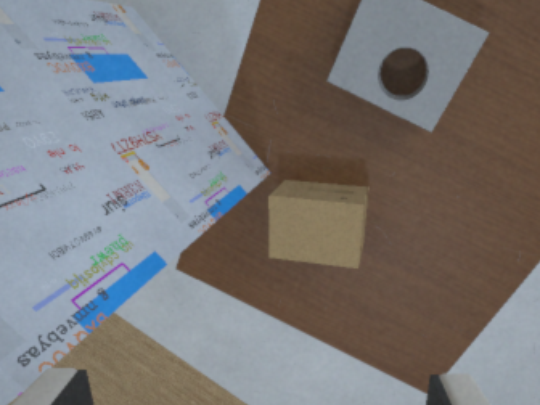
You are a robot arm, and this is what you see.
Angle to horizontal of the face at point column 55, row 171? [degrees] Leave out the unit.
90

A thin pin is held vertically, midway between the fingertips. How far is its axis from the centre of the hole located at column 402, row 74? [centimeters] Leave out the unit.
6

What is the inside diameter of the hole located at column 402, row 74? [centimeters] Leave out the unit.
3

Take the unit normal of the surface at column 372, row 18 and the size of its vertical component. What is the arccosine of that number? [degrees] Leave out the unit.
0

